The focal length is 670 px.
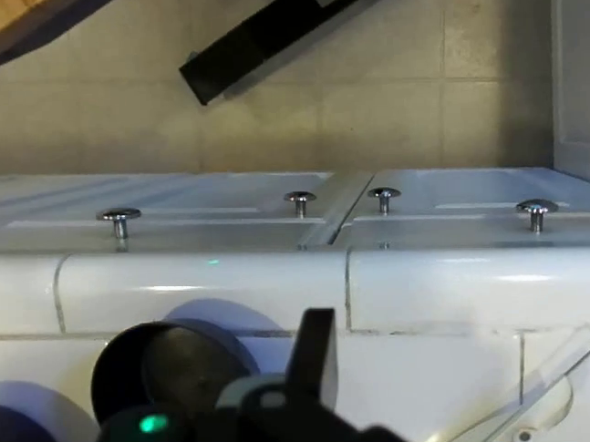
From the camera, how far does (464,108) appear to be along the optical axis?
1.24 metres

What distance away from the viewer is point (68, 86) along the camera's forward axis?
1.34m

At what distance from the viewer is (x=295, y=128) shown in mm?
1291

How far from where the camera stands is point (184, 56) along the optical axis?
1.30 m

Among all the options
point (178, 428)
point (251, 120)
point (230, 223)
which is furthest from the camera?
point (251, 120)

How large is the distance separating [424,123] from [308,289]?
0.95m

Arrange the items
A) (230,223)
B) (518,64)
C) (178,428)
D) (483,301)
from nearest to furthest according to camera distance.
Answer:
1. (178,428)
2. (483,301)
3. (230,223)
4. (518,64)

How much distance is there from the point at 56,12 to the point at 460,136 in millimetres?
876

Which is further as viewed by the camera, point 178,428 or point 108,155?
point 108,155

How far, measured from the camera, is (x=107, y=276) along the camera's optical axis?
14.77 inches

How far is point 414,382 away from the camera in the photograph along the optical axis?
0.35 metres

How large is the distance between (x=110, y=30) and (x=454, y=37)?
632 mm

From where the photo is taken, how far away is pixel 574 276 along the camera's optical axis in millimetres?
332

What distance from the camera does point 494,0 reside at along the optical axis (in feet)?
3.90

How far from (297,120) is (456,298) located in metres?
0.97

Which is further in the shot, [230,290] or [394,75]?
[394,75]

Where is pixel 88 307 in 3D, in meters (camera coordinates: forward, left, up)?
(0.377, 0.109, -0.047)

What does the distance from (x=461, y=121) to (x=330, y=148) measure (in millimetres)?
254

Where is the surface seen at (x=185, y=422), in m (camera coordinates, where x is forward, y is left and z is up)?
(0.112, 0.018, -0.033)

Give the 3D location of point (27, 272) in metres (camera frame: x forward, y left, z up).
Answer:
(0.382, 0.141, -0.028)

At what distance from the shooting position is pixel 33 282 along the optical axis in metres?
0.38

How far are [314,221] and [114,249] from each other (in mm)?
163

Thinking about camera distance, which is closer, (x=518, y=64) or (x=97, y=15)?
(x=518, y=64)
